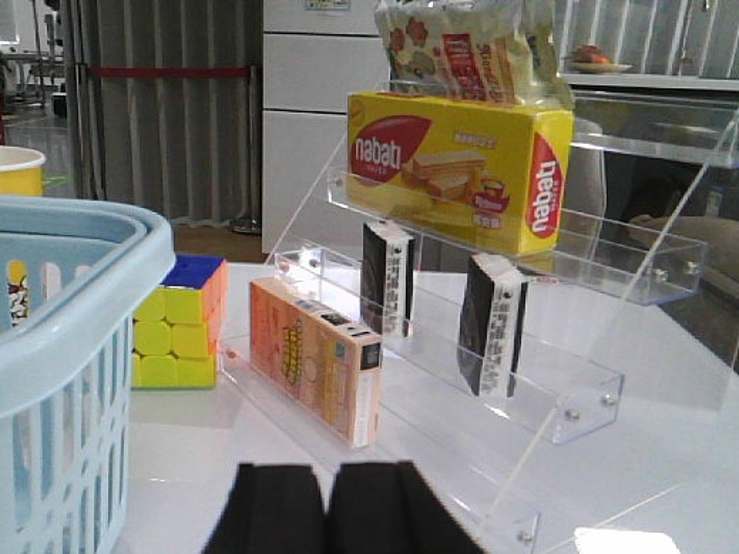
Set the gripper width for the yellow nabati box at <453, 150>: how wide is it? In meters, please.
~0.091 meters
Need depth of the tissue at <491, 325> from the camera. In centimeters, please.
~40.9 centimeters
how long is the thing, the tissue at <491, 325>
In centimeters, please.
~8.3 centimeters
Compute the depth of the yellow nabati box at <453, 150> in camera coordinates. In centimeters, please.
~48.1 centimeters
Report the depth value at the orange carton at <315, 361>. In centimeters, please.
~51.4 centimeters
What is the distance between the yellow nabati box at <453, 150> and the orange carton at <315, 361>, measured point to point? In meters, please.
~0.177 meters
